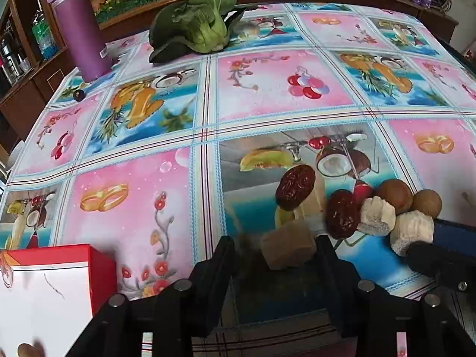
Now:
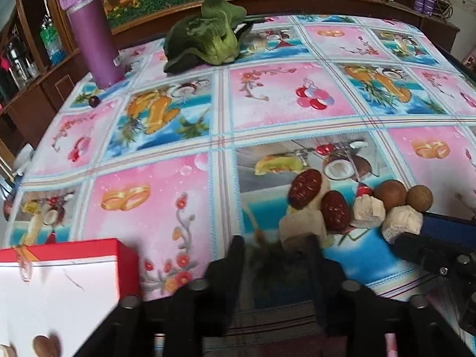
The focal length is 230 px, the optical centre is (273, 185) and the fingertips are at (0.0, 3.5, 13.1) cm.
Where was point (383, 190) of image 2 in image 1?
[386, 189]
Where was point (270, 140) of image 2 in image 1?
[258, 132]
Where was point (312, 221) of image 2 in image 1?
[303, 225]
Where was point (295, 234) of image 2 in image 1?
[284, 239]
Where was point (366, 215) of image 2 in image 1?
[374, 220]
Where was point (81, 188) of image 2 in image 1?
[61, 187]
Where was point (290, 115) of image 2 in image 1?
[281, 105]
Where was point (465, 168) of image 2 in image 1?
[470, 164]
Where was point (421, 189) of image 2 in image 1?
[430, 194]
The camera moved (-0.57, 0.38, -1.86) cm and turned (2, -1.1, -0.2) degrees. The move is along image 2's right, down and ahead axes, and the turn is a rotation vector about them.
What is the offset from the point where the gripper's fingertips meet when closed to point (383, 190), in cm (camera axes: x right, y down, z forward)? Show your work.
Same point in image 1: (386, 189)
Lens distortion: too large to triangulate
Depth by eye ≈ 14.4 cm
Right of the camera ≈ 7.5 cm
Down from the camera ≈ 0.3 cm
From the fingertips = (right, down, depth) - fingertips = (7.5, 0.3, 14.4) - (0.0, 3.5, 13.1) = (7.5, -3.2, 1.3) cm
Between the fingers? no
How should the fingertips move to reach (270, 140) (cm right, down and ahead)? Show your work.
Same point in image 1: (258, 132)
Lens distortion: small
With the camera's turn undone = (258, 132) rotated by (-2, 1.1, 0.2) degrees = (263, 140)
Disparity in x = 263 - 270 = -7 px, too small to triangulate
Depth by eye ≈ 19.7 cm
Right of the camera = (x - centre x) × depth / focal length = (270 - 273) × 19.7 / 230 = -0.3 cm
Down from the camera = (y - centre y) × depth / focal length = (140 - 185) × 19.7 / 230 = -3.9 cm
From the fingertips = (right, down, depth) - fingertips = (-0.3, -3.9, 19.7) - (0.0, 3.5, 13.1) = (-0.3, -7.4, 6.6) cm
Between the fingers? no
